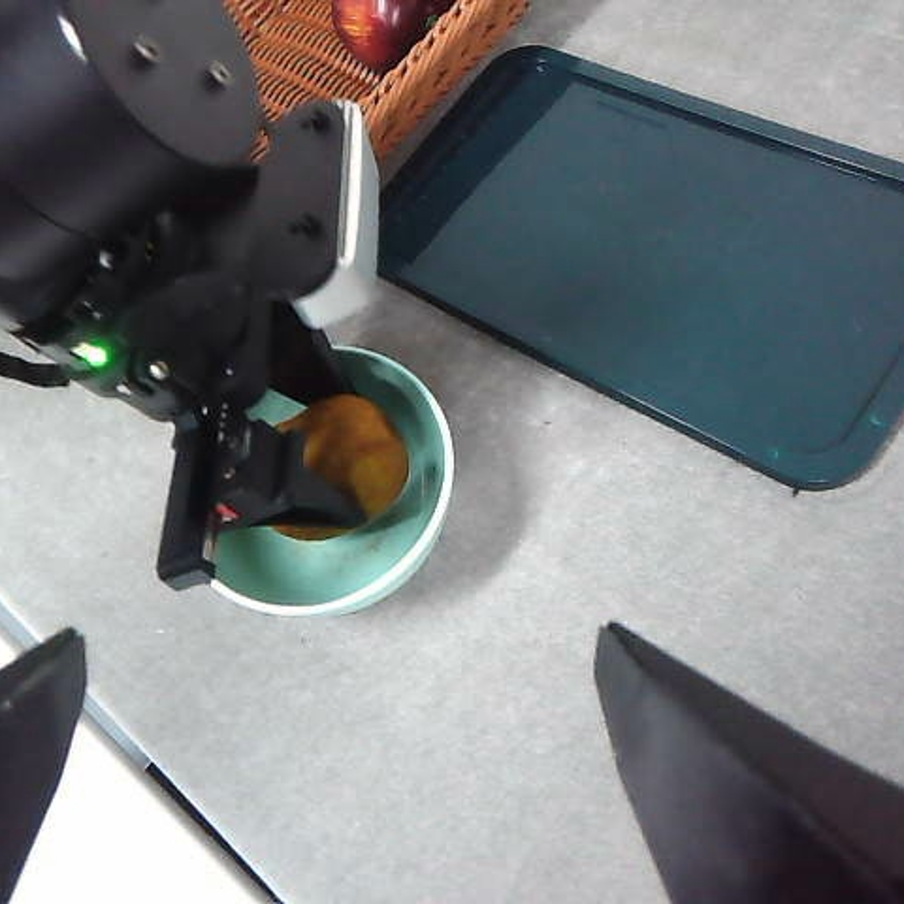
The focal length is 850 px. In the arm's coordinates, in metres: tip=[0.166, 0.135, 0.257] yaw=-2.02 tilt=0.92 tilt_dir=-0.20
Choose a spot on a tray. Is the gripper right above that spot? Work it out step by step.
Tray: pixel (628, 247)
Going straight down, the gripper lands at: (528, 822)
Gap right in the image ≈ 0.074 m
Gap up in the image ≈ 0.249 m
Image right, in the arm's axes = (cos(yaw), sin(yaw)) = (cos(-2.02), sin(-2.02)) = (-0.434, -0.901)
Image up, in the arm's axes = (-sin(yaw), cos(yaw)) = (0.901, -0.434)
Move = gap right × image right + gap up × image up = 0.074 × (-0.434, -0.901) + 0.249 × (0.901, -0.434) = (0.192, -0.175) m
Goal = tip + move = (0.166, 0.135) + (0.192, -0.175) = (0.358, -0.040) m
Length of the move = √(0.192² + (-0.175)²) = 0.260 m
Lined up (within 0.02 m)? 0.260 ≥ 0.02, so no
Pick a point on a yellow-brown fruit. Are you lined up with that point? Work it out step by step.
Yellow-brown fruit: pixel (343, 458)
Going straight down, the gripper lands at: (528, 822)
Gap right in the image ≈ -0.050 m
Gap up in the image ≈ 0.125 m
Image right, in the arm's axes = (cos(yaw), sin(yaw)) = (cos(-2.02), sin(-2.02)) = (-0.434, -0.901)
Image up, in the arm's axes = (-sin(yaw), cos(yaw)) = (0.901, -0.434)
Move = gap right × image right + gap up × image up = -0.050 × (-0.434, -0.901) + 0.125 × (0.901, -0.434) = (0.134, -0.009) m
Goal = tip + move = (0.166, 0.135) + (0.134, -0.009) = (0.300, 0.126) m
Length of the move = √(0.134² + (-0.009)²) = 0.134 m
Lined up (within 0.02 m)? 0.134 ≥ 0.02, so no
